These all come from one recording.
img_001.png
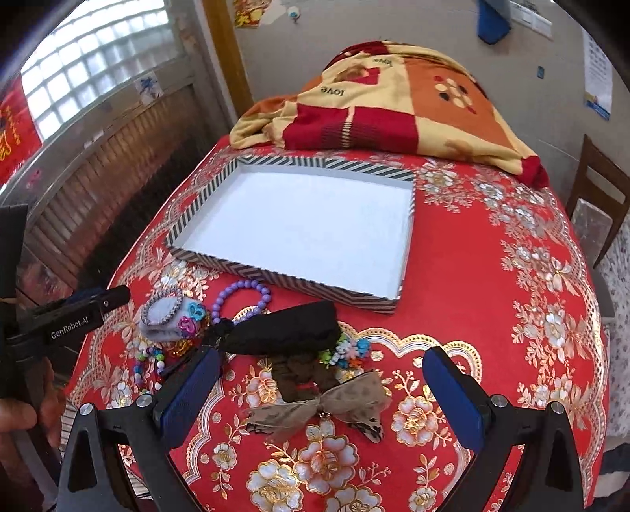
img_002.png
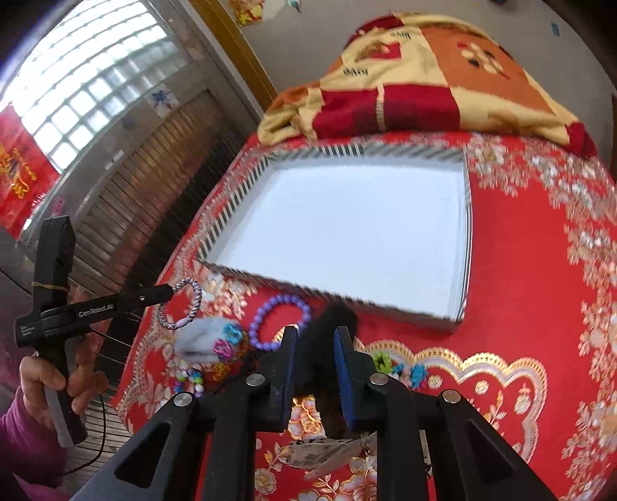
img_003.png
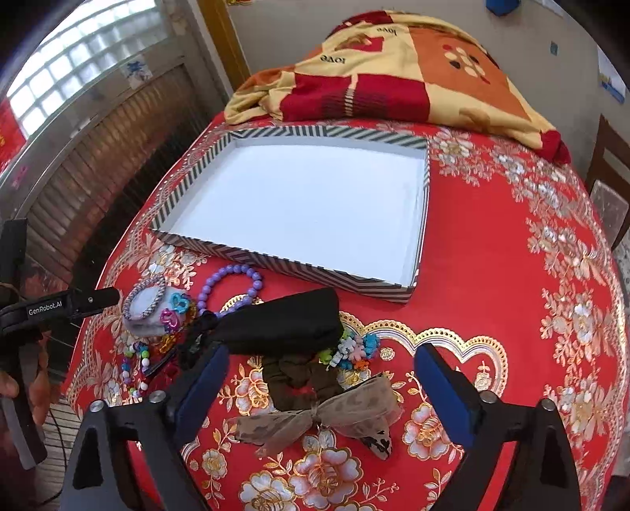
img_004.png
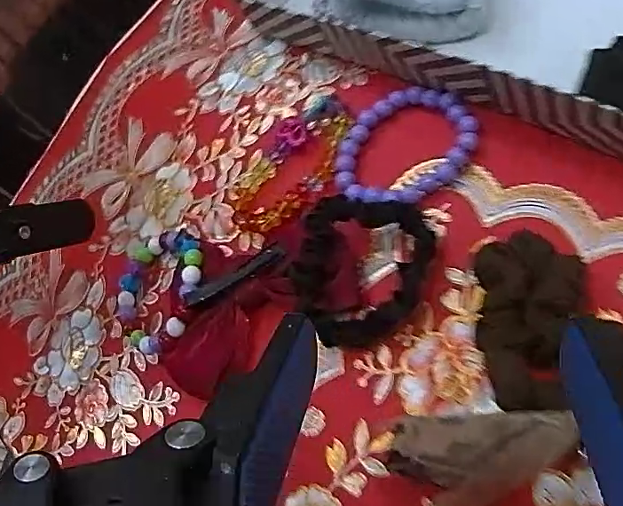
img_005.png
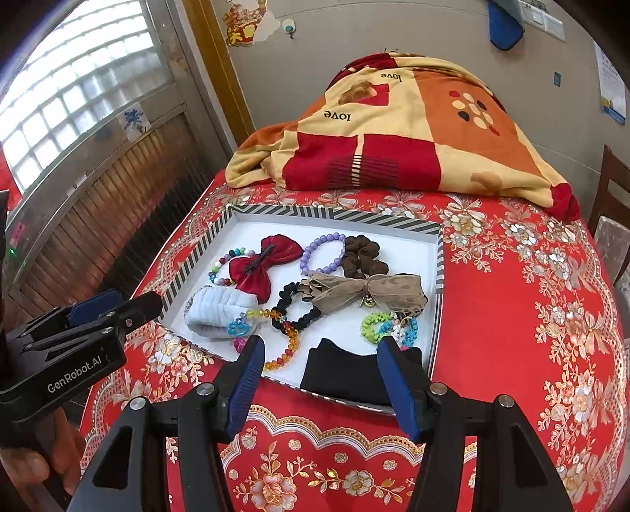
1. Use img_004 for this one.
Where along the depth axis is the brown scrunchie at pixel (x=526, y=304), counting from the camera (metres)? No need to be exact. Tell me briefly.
Approximately 0.18 meters.
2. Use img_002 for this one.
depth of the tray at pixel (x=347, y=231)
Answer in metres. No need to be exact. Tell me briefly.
The tray at pixel (x=347, y=231) sits about 0.28 meters away.
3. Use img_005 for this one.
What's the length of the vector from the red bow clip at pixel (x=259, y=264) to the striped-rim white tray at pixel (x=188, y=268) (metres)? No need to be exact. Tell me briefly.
The distance is about 0.12 meters.
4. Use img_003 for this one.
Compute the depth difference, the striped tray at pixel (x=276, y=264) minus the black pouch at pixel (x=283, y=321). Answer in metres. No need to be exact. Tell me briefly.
The gap is 0.05 meters.
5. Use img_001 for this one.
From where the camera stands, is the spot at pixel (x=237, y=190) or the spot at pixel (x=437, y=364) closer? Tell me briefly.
I'd say the spot at pixel (x=437, y=364).
